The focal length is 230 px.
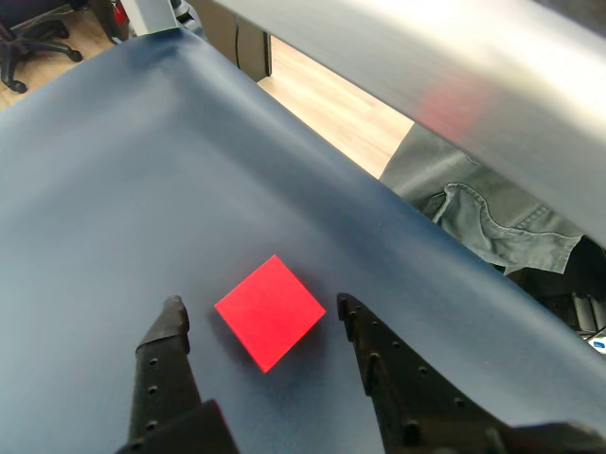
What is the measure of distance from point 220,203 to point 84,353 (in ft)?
0.384

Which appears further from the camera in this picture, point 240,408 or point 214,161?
point 214,161

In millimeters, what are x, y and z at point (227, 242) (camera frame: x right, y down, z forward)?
(-46, 11, 157)

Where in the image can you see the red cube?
(270, 310)

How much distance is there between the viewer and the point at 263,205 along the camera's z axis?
16.7 centimetres

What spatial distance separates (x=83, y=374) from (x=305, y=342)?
12.7cm

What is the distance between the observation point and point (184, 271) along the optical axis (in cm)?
15.0

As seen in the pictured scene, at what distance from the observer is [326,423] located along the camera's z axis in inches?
5.05

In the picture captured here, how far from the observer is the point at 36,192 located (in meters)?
0.163

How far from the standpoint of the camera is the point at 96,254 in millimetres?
151

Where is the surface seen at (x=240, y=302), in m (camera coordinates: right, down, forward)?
(-0.030, 0.041, 0.127)

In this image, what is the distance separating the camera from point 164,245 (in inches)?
6.11

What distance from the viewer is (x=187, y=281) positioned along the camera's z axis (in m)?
0.148

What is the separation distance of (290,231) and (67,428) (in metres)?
0.164

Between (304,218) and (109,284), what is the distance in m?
0.131

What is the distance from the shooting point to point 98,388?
5.06 inches
